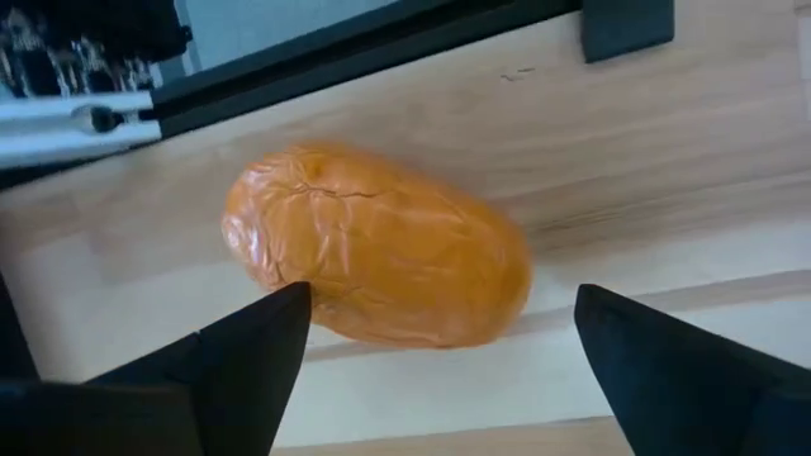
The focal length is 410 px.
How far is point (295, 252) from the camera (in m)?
0.123
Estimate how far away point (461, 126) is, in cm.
13.5
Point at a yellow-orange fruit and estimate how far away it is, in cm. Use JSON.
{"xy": [409, 255], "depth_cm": 11.9}
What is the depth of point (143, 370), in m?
0.061
